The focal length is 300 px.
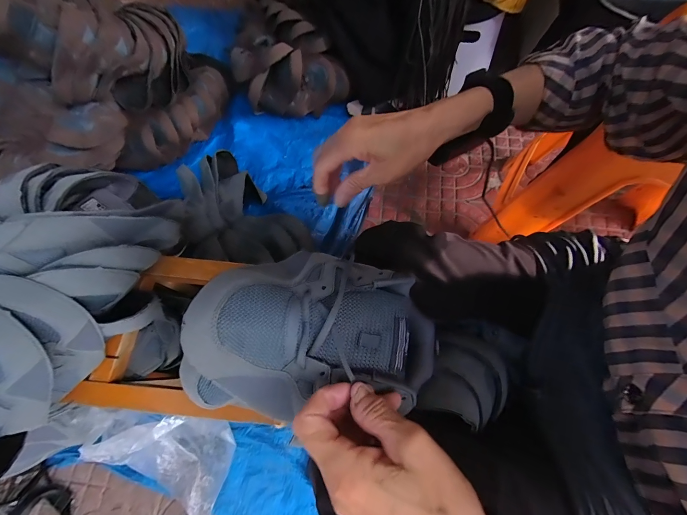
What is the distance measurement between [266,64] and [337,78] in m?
0.215

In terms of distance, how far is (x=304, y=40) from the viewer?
0.880m

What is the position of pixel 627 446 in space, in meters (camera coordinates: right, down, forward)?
(0.227, 0.150, 0.237)

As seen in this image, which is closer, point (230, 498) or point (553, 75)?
point (553, 75)

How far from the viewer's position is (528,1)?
716 mm

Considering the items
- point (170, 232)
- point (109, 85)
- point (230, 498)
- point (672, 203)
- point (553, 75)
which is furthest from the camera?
point (109, 85)

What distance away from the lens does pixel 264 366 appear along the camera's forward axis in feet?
0.745

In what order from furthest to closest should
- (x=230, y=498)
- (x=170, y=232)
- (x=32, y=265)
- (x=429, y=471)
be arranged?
(x=230, y=498) → (x=170, y=232) → (x=32, y=265) → (x=429, y=471)

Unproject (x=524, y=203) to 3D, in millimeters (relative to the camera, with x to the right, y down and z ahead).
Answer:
(363, -109, 598)

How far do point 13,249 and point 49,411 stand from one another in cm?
19.7

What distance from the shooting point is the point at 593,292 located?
31.5cm

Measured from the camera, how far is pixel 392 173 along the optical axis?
10.91 inches

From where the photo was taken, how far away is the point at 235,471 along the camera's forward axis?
63.7cm

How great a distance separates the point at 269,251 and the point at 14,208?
400 mm

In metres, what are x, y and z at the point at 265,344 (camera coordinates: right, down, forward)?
(-0.059, 0.066, 0.225)

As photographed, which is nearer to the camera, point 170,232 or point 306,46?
point 170,232

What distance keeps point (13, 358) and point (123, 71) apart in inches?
29.32

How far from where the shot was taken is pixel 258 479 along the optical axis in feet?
2.104

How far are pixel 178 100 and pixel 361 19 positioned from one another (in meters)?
0.556

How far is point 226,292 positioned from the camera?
0.220m

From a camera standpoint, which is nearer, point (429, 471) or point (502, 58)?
point (429, 471)

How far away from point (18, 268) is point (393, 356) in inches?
16.08

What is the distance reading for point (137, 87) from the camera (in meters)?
0.779
